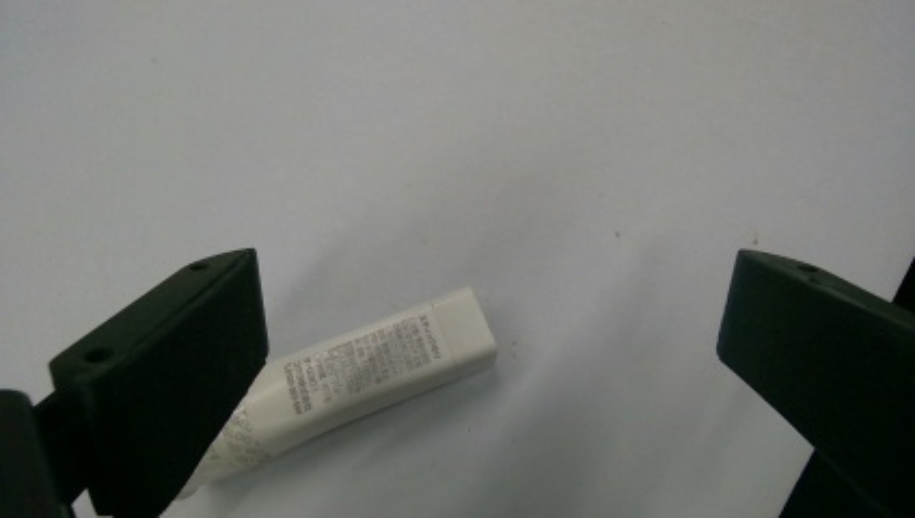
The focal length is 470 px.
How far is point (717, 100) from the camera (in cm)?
16.8
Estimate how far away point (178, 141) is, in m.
0.18
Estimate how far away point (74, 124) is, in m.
0.18
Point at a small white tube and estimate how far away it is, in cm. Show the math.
Location: (376, 365)
Endpoints: (308, 351), (339, 424)
Size in pixels = sqrt((339 - 308)^2 + (424 - 351)^2) = 79 px
True size ≈ 2.0 cm
Distance from the camera = focal length * true size / size in pixels = 470 * 2.0 / 79 = 11.9 cm
